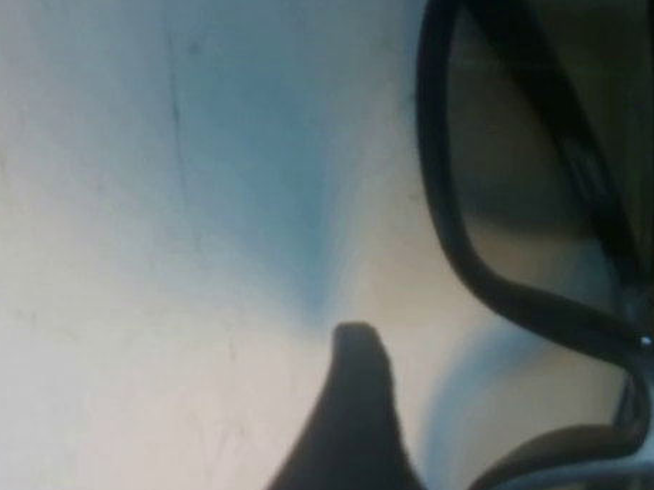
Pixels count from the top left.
Quick one: depth of the spot at pixel (160, 314)?
(1) 27 centimeters
(2) 6 centimeters
(3) 13 centimeters
(3) 13 centimeters

Quick one: depth of the spot at pixel (479, 356)?
(1) 22 centimeters
(2) 14 centimeters
(3) 9 centimeters
(2) 14 centimeters

Quick one: depth of the spot at pixel (563, 355)?
(1) 15 centimeters
(2) 26 centimeters
(1) 15 centimeters

Quick one: depth of the spot at pixel (113, 218)?
(1) 8 centimeters
(2) 21 centimeters
(3) 35 centimeters
(4) 13 centimeters
(4) 13 centimeters

Quick one: depth of the spot at pixel (465, 294)?
(1) 25 centimeters
(2) 8 centimeters
(3) 44 centimeters
(4) 14 centimeters
(4) 14 centimeters

Quick one: depth of the spot at pixel (365, 296)?
(1) 14 centimeters
(2) 8 centimeters
(3) 37 centimeters
(4) 23 centimeters
(1) 14 centimeters

I want to know how far the spot at pixel (365, 296) is from the spot at pixel (479, 356).
(1) 1 centimeter
(2) 6 centimeters
(3) 2 centimeters
(4) 4 centimeters
(3) 2 centimeters

Let me know the depth of the spot at pixel (170, 188).
(1) 13 centimeters
(2) 6 centimeters
(1) 13 centimeters

